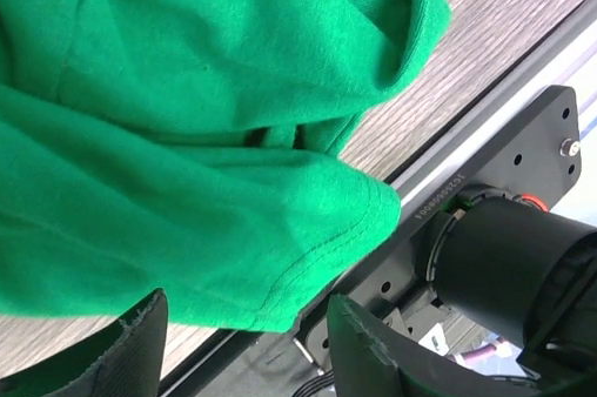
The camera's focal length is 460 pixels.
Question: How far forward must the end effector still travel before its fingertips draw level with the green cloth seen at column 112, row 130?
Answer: Approx. 0.7 centimeters.

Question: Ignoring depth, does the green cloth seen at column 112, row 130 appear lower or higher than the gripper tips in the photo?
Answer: Higher.

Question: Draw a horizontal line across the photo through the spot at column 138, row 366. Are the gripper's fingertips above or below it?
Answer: Above.

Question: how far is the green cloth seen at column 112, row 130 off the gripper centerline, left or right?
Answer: Left by 3.1 centimeters.

